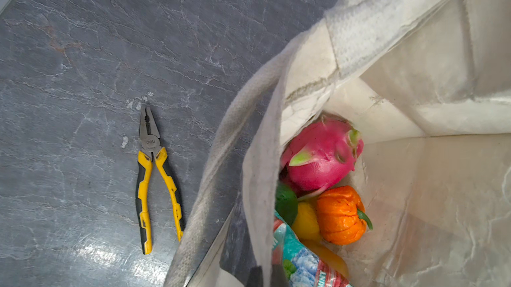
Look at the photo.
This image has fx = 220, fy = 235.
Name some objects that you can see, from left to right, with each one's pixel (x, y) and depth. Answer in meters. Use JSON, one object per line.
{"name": "yellow black pliers", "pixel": [152, 149], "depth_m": 0.290}
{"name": "yellow lemon", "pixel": [305, 226], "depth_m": 0.278}
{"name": "pink dragon fruit", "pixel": [325, 151], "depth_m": 0.256}
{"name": "orange pumpkin", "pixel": [342, 219], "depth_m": 0.265}

